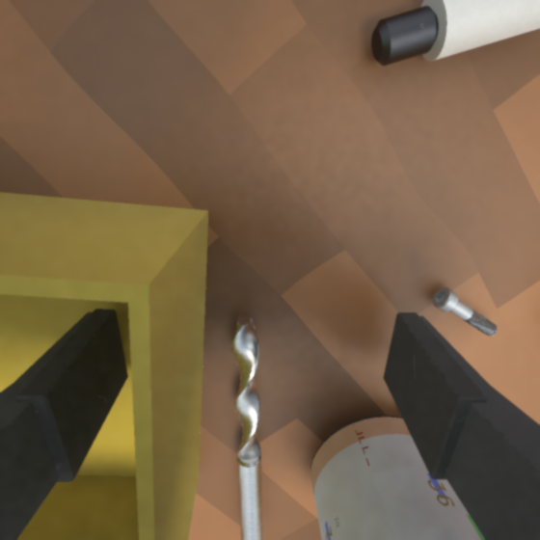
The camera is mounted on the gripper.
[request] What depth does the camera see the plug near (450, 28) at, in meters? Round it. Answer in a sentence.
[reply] The estimated depth of the plug near (450, 28) from the camera is 0.08 m.
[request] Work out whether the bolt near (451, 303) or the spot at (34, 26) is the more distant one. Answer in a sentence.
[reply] Of the bolt near (451, 303) and the spot at (34, 26), the one sitting further away is the bolt near (451, 303).
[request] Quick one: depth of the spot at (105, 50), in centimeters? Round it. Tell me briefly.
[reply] The spot at (105, 50) sits 9 cm from the camera.
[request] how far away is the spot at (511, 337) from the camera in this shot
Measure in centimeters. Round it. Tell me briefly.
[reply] The spot at (511, 337) is at a depth of 12 cm.
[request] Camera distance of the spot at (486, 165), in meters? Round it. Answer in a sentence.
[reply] From the viewpoint of this photo, the spot at (486, 165) is 0.10 m away.
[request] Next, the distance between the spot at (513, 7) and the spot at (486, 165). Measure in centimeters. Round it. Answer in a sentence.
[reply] The direct distance between the spot at (513, 7) and the spot at (486, 165) works out to 4 cm.
